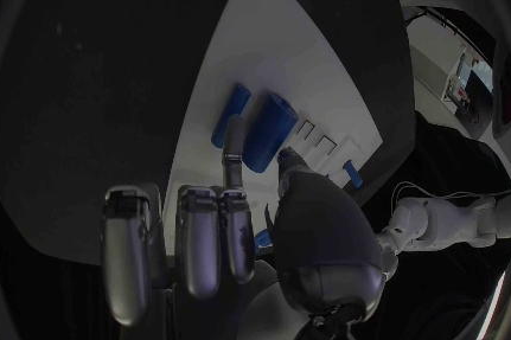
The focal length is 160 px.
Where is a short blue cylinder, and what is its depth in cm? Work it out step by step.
Position in the image: (275, 117)
Endpoints: (252, 126), (284, 142)
Apparent span = sqrt((284 - 252)**2 + (142 - 126)**2) = 36 px
True span ~ 3.1 cm
Depth = focal length * true span / apparent span = 160 * 3.1 / 36 = 13.8 cm
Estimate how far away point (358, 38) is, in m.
0.135
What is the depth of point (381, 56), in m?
0.157
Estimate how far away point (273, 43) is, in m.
0.117
